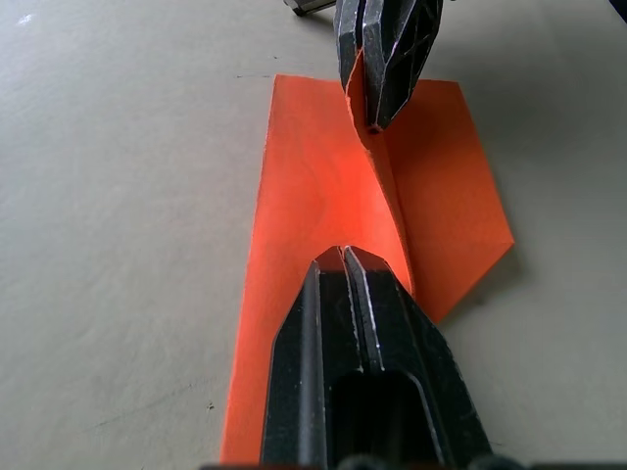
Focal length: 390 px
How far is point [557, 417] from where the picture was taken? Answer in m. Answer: Point [557, 417] lies at roughly 0.092 m from the camera.
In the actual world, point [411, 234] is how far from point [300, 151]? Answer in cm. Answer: Measured in 3D, the distance from point [411, 234] to point [300, 151] is 4.6 cm.
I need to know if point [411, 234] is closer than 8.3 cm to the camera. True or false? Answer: false
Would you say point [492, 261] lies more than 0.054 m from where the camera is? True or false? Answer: true
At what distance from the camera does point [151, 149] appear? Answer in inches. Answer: The camera is separated from point [151, 149] by 5.0 in.
